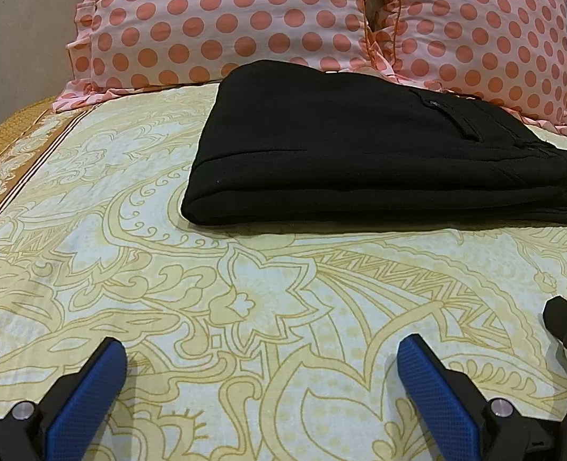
**Say which is nearer to the lens: the surface at (x=410, y=12) or the surface at (x=212, y=268).**
the surface at (x=212, y=268)

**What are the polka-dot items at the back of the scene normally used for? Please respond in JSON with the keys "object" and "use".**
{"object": "pillow", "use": "supporting the head while resting or sleeping"}

**If you measured straight from the yellow patterned bed sheet at (x=254, y=308) to the point at (x=376, y=159) with a ruler, what would you get?**
about 10.0 centimetres

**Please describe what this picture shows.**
The picture shows a folded black fabric item lying on a cream and yellow patterned cloth, with polka-dot pillows behind it and two blue-and-black gripper fingers in the foreground.

**Find the distance between the point at (x=376, y=159) and the camera.**
about 16.6 centimetres

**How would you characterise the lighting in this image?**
Bright and fairly even

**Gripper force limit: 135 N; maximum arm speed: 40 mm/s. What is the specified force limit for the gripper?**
135 N

